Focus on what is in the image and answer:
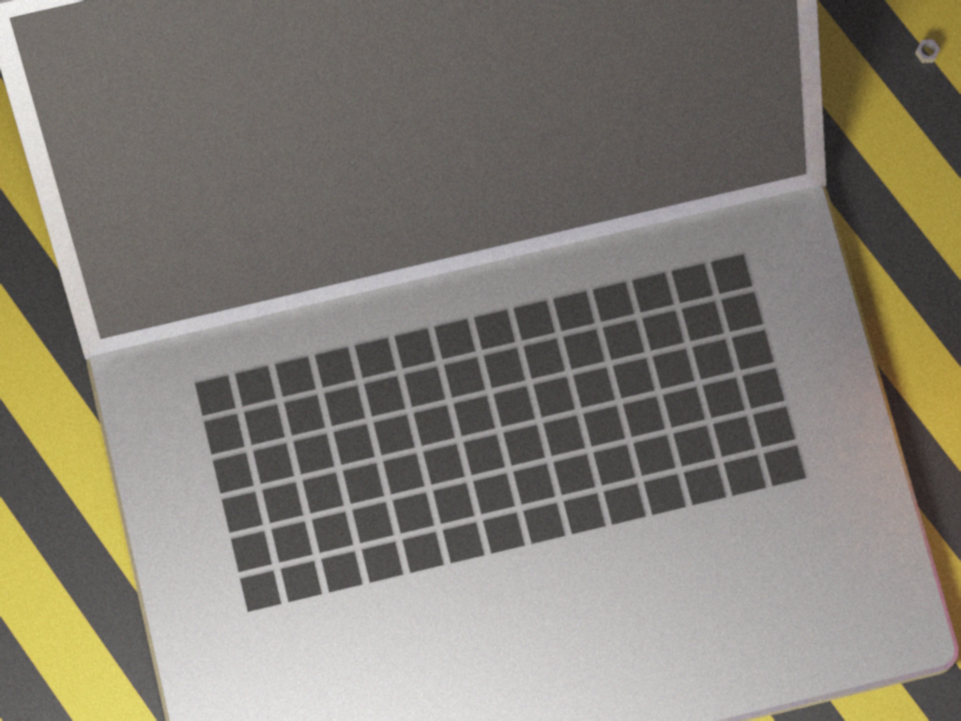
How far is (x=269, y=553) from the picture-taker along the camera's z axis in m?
1.565

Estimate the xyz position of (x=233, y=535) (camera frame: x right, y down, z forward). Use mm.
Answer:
(-113, 80, 1569)

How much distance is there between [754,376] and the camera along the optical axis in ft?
5.209

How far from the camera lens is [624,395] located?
1.585 meters

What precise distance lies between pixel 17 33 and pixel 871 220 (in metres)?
0.425

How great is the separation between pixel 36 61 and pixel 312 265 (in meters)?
0.185

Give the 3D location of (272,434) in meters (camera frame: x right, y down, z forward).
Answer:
(-0.096, 0.034, 1.581)

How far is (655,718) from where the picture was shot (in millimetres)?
1545

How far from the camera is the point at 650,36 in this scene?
1523 millimetres

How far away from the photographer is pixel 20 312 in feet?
5.283

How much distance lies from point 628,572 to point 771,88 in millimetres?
230

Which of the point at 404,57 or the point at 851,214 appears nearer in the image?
the point at 404,57

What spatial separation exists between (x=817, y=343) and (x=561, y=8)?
211 millimetres

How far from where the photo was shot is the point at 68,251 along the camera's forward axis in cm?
154.2

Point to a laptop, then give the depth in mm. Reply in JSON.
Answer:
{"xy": [476, 356], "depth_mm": 1592}

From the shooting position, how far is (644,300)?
1598 mm

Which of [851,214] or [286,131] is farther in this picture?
[851,214]
